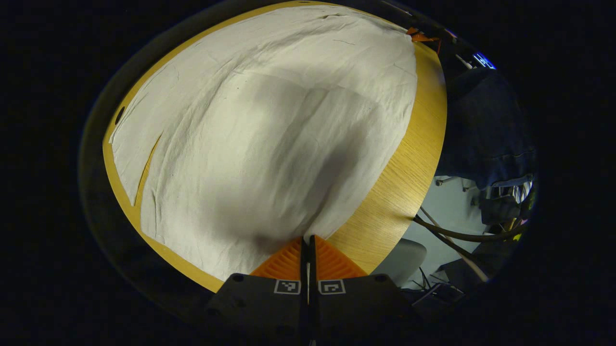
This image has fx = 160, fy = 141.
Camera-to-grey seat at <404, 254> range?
0.46 metres
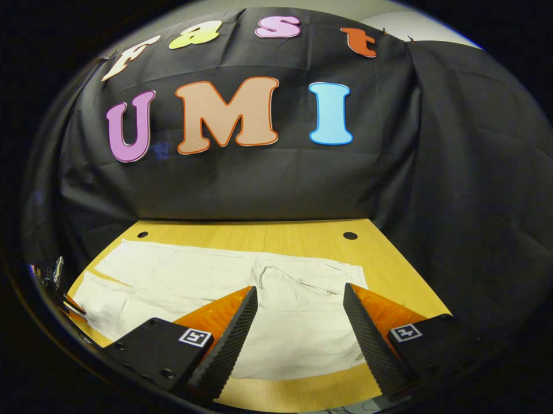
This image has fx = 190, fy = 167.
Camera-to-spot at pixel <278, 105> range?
0.58 metres
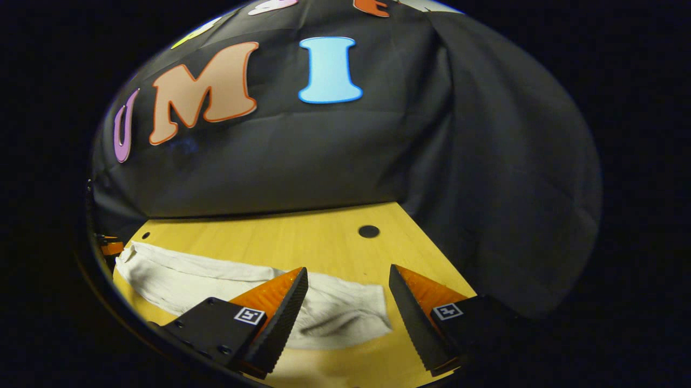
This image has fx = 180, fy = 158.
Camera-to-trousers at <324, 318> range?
0.20 metres
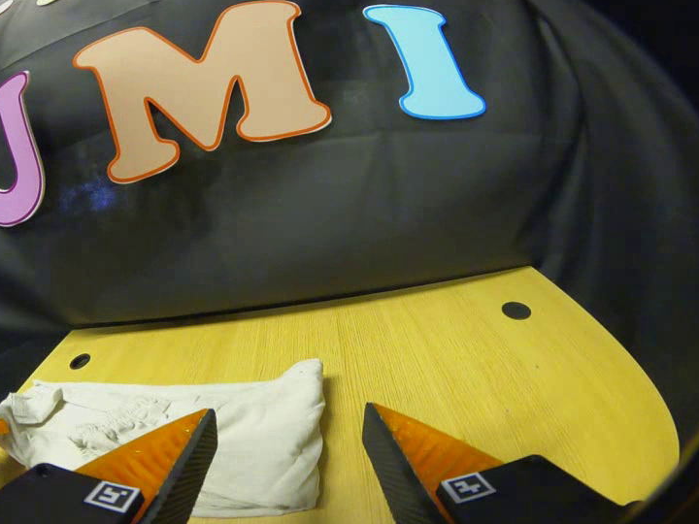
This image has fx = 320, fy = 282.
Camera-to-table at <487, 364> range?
0.39 metres
